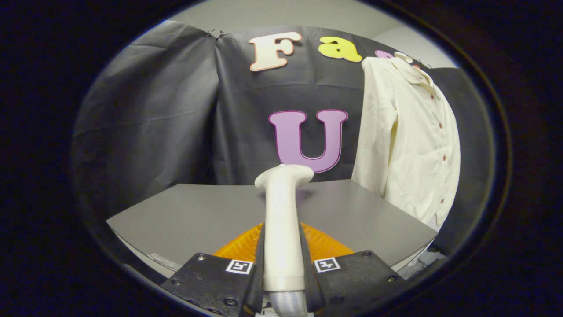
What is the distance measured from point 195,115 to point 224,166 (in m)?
0.25

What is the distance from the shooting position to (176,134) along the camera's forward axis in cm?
35.4

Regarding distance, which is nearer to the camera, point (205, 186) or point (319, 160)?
point (205, 186)

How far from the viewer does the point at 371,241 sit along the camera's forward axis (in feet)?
0.38

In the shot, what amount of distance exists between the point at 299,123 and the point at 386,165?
0.41m

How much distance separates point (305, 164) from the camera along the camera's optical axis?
0.60m

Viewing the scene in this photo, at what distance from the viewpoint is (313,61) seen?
1.595ft

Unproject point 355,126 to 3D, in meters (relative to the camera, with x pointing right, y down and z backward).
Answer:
(0.298, -0.185, -0.537)

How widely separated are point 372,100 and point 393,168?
16.1 centimetres

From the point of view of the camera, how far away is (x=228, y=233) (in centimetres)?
15.2

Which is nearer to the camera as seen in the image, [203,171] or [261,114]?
[203,171]

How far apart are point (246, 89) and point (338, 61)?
0.47 m

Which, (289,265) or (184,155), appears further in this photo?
(184,155)

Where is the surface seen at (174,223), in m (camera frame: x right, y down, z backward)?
(-0.169, 0.104, -0.154)

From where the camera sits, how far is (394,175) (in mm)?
211

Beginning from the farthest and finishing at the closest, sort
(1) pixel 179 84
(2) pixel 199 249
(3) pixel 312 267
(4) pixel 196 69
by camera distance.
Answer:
(4) pixel 196 69 → (1) pixel 179 84 → (2) pixel 199 249 → (3) pixel 312 267

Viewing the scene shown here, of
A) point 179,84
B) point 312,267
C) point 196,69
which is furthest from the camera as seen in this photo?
point 196,69

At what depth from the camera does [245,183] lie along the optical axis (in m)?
0.60

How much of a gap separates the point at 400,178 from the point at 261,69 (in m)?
0.67

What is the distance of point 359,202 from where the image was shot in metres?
0.22

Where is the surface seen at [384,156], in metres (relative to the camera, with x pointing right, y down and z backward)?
(0.184, -0.017, -0.219)

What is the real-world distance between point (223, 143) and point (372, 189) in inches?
20.38

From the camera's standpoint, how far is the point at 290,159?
61.3 cm
